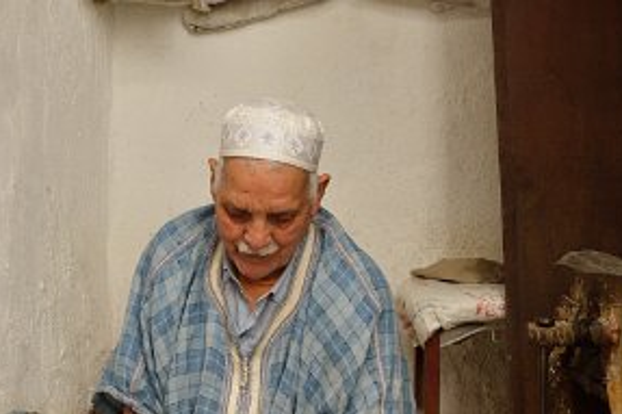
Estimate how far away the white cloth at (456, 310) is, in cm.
394.9
